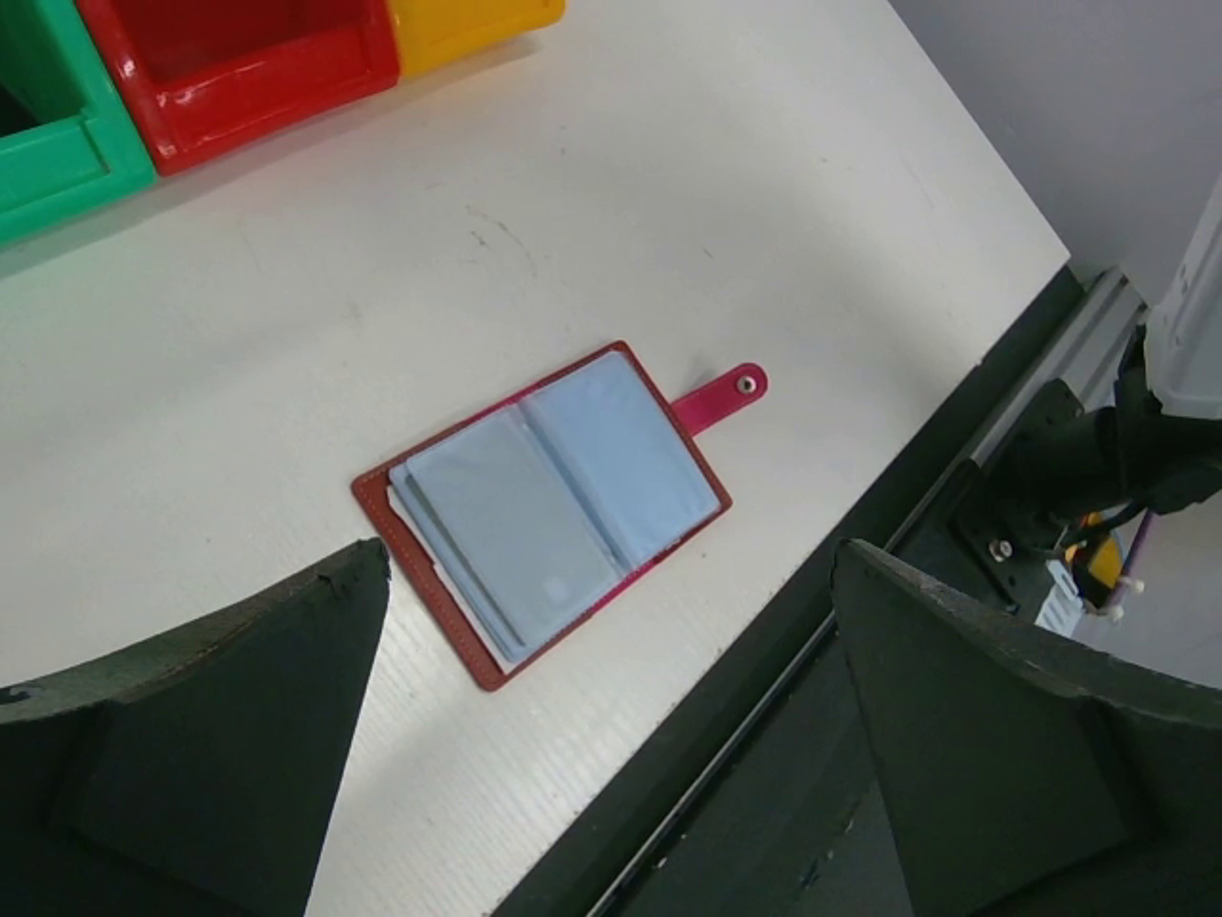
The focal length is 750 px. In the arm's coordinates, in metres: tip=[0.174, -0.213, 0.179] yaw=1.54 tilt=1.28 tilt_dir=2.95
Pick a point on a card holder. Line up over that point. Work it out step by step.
Card holder: at (531, 511)
Going straight down, the gripper lands at: (408, 650)
Offset right in the picture ≈ 0.045 m
Offset up in the picture ≈ 0.062 m
Picture right, in the arm's axes = (cos(yaw), sin(yaw)) = (cos(1.54), sin(1.54)) = (0.031, 1.000)
Picture up, in the arm's axes = (-sin(yaw), cos(yaw)) = (-1.000, 0.031)
Move = offset right · picture right + offset up · picture up = 0.045 · (0.031, 1.000) + 0.062 · (-1.000, 0.031) = (-0.061, 0.047) m
New position = tip + move = (0.174, -0.213) + (-0.061, 0.047) = (0.113, -0.166) m
Length of the move = √((-0.061)² + 0.047²) = 0.077 m
Lined up before moving (within 0.02 m)? 0.077 ≥ 0.02, so no
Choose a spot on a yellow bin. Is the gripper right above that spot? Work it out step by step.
Yellow bin: at (440, 33)
Going straight down, the gripper lands at: (408, 650)
Offset right in the picture ≈ -0.022 m (measured in the arm's xy plane; from this camera angle, the point appears right of the landing spot)
Offset up in the picture ≈ 0.274 m
Picture right, in the arm's axes = (cos(yaw), sin(yaw)) = (cos(1.54), sin(1.54)) = (0.031, 1.000)
Picture up, in the arm's axes = (-sin(yaw), cos(yaw)) = (-1.000, 0.031)
Move = offset right · picture right + offset up · picture up = -0.022 · (0.031, 1.000) + 0.274 · (-1.000, 0.031) = (-0.275, -0.014) m
New position = tip + move = (0.174, -0.213) + (-0.275, -0.014) = (-0.101, -0.227) m
Length of the move = √((-0.275)² + (-0.014)²) = 0.275 m
Lined up (within 0.02 m)? 0.275 ≥ 0.02, so no
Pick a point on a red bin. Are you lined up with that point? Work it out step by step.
Red bin: at (214, 75)
Going straight down, the gripper lands at: (408, 650)
Offset right in the picture ≈ -0.104 m
Offset up in the picture ≈ 0.203 m
Picture right, in the arm's axes = (cos(yaw), sin(yaw)) = (cos(1.54), sin(1.54)) = (0.031, 1.000)
Picture up, in the arm's axes = (-sin(yaw), cos(yaw)) = (-1.000, 0.031)
Move = offset right · picture right + offset up · picture up = -0.104 · (0.031, 1.000) + 0.203 · (-1.000, 0.031) = (-0.206, -0.098) m
New position = tip + move = (0.174, -0.213) + (-0.206, -0.098) = (-0.032, -0.311) m
Length of the move = √((-0.206)² + (-0.098)²) = 0.228 m
Lined up (within 0.02 m)? 0.228 ≥ 0.02, so no
